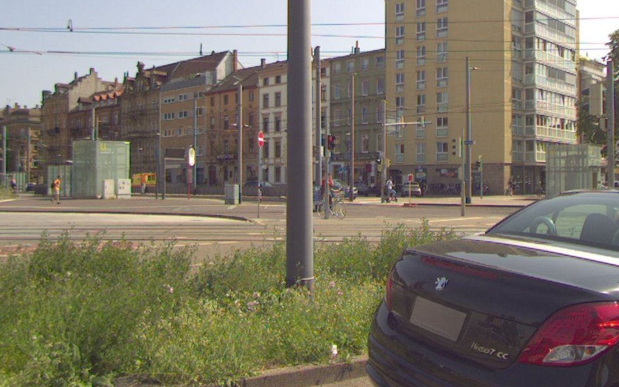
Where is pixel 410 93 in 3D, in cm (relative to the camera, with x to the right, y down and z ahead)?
(1191, -1120, 7262)

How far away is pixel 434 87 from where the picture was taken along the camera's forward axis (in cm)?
7053

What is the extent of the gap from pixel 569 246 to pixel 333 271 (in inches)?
200

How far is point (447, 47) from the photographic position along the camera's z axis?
6895 centimetres

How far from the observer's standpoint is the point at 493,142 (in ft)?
214

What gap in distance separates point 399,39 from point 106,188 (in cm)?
4069

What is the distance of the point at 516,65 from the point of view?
67446 millimetres

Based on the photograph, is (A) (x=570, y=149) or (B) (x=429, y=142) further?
(B) (x=429, y=142)

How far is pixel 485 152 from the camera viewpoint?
6604 cm

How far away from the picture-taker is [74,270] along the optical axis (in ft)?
21.9

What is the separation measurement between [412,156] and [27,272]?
223 ft

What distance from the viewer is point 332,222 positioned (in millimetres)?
19785

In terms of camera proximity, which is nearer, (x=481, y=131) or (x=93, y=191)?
(x=93, y=191)

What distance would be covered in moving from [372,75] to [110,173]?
3867 cm

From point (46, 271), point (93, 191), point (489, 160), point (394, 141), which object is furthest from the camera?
point (394, 141)

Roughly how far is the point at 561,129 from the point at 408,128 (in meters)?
17.9

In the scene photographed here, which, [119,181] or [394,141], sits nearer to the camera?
[119,181]

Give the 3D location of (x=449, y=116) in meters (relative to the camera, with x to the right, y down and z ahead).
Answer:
(15.60, -8.19, 68.91)

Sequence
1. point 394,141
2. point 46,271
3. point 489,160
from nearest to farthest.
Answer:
point 46,271
point 489,160
point 394,141

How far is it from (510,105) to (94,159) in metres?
42.6

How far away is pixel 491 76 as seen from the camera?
65336 mm

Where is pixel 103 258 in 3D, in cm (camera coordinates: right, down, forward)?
(-210, 63, 651)

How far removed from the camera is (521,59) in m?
67.8
